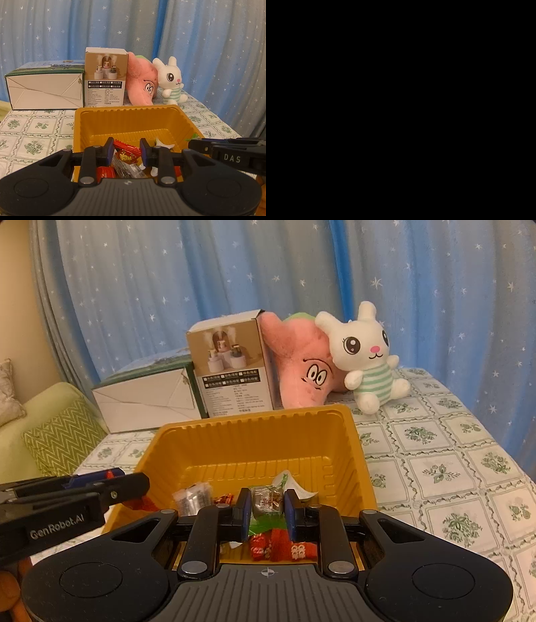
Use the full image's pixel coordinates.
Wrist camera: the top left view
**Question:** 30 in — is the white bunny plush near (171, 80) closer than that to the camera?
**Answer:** yes

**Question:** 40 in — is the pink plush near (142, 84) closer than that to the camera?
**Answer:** yes

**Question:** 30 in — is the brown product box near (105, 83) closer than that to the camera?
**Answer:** yes

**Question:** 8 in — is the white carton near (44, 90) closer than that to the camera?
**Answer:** no

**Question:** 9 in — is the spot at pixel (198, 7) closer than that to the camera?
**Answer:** no

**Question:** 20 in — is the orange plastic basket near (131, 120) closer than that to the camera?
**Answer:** yes

